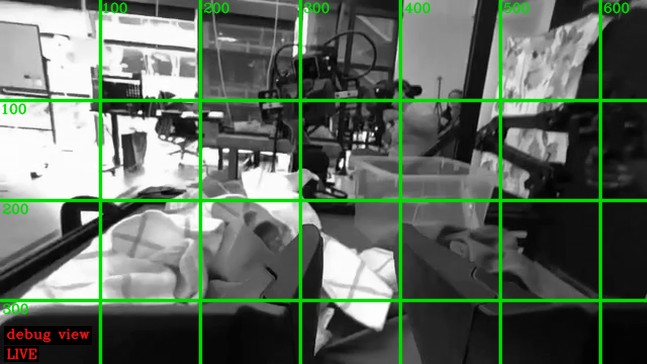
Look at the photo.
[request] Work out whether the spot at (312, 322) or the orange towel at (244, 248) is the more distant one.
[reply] the orange towel at (244, 248)
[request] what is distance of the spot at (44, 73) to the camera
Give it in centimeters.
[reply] 355 cm
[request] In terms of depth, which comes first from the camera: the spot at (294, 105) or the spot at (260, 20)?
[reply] the spot at (294, 105)
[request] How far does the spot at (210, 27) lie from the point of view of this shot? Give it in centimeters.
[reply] 375 cm
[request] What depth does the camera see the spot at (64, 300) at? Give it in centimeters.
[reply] 30 cm
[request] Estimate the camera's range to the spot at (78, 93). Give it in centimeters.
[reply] 366 cm
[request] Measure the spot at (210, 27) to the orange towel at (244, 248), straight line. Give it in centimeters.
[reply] 408 cm
